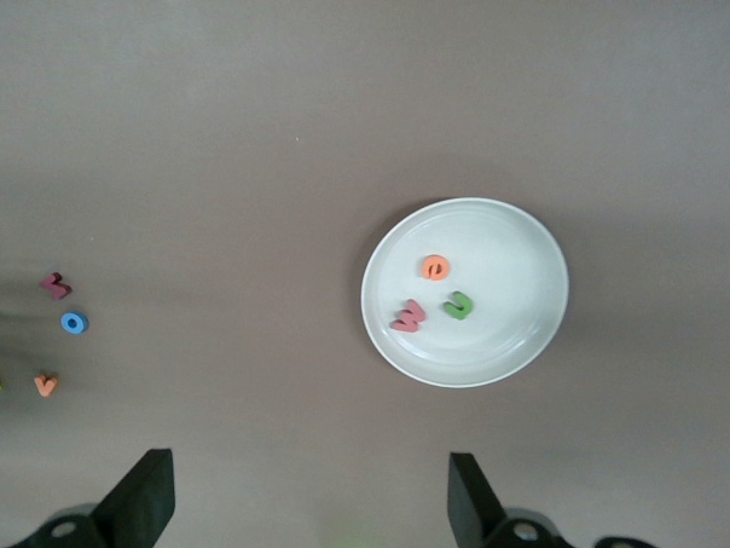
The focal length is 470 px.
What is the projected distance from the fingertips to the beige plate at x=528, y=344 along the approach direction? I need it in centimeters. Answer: Approximately 30.9cm.
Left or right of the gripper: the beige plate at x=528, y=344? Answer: Right.
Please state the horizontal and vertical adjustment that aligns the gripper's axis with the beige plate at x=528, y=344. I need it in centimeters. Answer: 20.0cm to the right; 2.9cm down.
